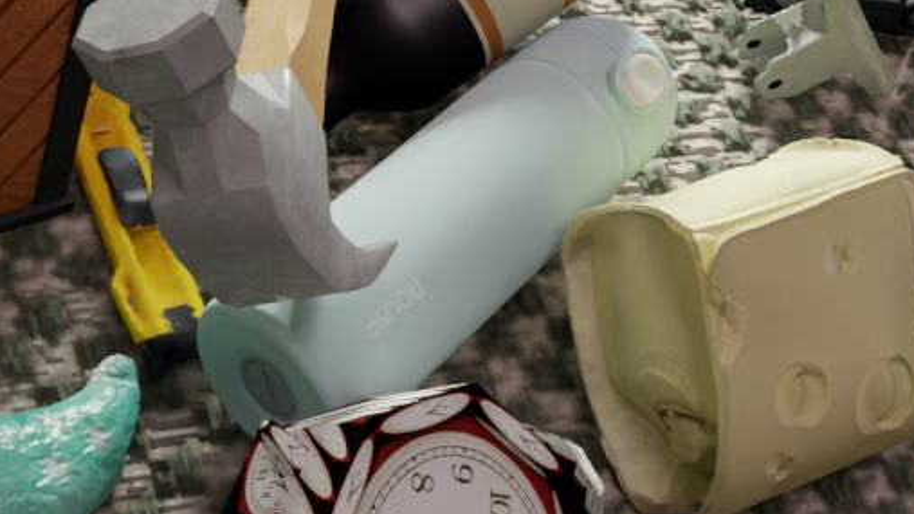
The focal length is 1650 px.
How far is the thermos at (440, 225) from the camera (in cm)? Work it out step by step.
Edges: (229, 418), (660, 50)
Physical span across the line of sight ≈ 19.9 cm
Apparent span = √((660 - 229)² + (418 - 50)²) = 567 px
Distance = focal length · physical span / apparent span = 1650 · 19.9 / 567 = 57.9 cm
